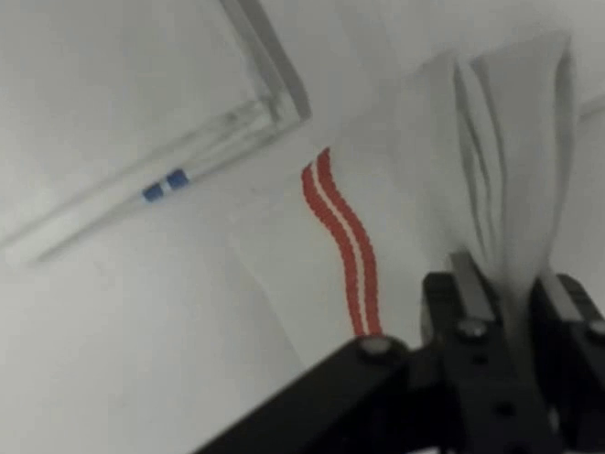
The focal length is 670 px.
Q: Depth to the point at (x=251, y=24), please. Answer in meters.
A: 0.314 meters
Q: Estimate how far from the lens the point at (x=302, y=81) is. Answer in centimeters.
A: 32.6 centimeters
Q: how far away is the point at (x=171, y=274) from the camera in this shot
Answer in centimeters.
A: 35.6 centimeters
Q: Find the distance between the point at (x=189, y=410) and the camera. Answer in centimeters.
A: 38.9 centimeters
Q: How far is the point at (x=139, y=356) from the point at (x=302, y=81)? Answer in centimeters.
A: 17.0 centimeters
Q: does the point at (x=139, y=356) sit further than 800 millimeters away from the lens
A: No
